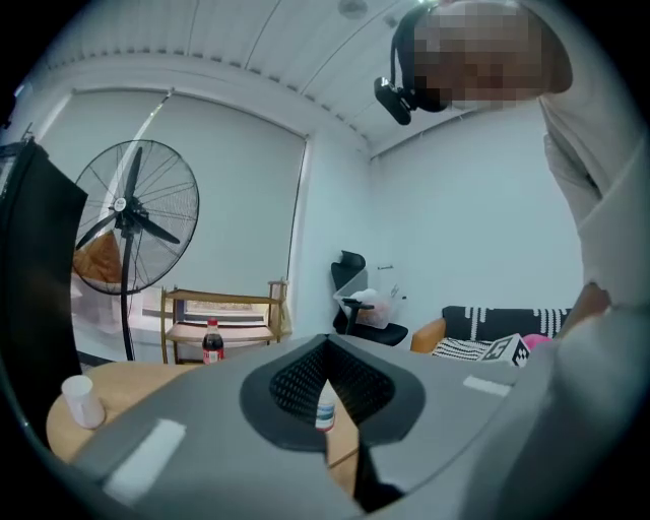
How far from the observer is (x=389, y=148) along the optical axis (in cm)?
189.7

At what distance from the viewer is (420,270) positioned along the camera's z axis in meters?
1.439

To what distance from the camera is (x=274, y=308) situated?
1.096 m

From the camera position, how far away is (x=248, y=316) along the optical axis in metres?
1.282

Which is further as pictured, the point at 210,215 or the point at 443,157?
the point at 443,157

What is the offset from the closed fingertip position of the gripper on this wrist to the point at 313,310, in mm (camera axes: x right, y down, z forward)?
(-108, 407, 1233)

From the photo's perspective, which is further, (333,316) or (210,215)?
(333,316)

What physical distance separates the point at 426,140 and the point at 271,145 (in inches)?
74.82

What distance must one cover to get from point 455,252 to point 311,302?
4.719ft

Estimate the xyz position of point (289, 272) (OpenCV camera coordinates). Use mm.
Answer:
(-329, 125, 1435)

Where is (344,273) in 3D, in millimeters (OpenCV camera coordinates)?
(198, 137, 1471)

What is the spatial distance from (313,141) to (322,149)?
0.157 metres

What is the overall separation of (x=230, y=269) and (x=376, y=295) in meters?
1.213

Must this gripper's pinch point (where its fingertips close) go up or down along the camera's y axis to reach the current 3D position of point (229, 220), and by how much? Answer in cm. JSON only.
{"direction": "up", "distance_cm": 38.5}

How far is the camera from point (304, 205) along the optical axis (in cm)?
141.8

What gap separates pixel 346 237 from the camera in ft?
5.377

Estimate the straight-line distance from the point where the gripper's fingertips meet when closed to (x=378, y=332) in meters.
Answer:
1.114

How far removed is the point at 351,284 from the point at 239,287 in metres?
1.020

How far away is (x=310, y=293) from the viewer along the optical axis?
133.7 centimetres

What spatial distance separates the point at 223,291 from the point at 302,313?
2.241 feet

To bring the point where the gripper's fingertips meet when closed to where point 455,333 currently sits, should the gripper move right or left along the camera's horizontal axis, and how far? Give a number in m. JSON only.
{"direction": "right", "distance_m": 1.079}

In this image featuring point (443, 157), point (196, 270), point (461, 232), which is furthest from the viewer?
point (443, 157)

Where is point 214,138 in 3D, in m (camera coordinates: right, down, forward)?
(-1.042, -1.155, 1.036)

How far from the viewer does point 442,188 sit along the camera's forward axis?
131.4 cm

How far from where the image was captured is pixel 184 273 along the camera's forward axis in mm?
933

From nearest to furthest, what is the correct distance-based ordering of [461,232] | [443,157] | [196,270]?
[196,270], [461,232], [443,157]
